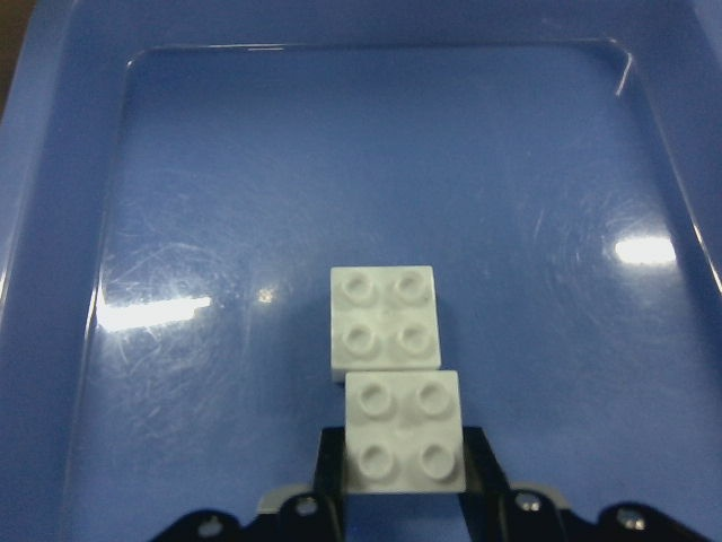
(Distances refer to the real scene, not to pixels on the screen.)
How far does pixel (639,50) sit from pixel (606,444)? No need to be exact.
Estimated: 17 cm.

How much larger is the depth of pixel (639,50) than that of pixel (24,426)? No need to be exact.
About 8 cm.

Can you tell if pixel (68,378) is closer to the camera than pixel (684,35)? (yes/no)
Yes

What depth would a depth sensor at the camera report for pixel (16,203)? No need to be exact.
Estimated at 16 cm.

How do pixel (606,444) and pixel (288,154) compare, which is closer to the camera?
Pixel (606,444), I think.

